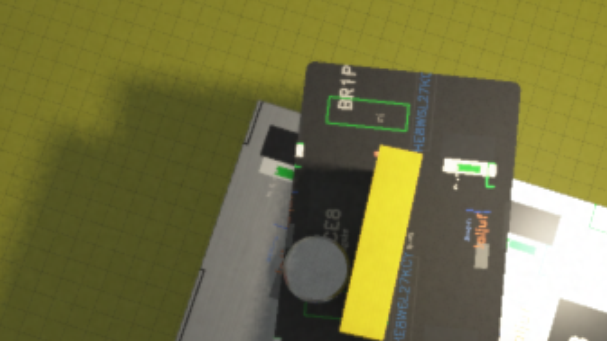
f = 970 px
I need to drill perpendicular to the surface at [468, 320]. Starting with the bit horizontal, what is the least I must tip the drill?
about 90°
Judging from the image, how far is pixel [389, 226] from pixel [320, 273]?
about 15.8 centimetres
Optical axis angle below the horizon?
about 79°
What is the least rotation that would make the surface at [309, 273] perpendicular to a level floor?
about 90°
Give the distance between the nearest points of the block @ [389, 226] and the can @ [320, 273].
about 0.7 centimetres
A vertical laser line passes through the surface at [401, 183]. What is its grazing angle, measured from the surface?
about 90°
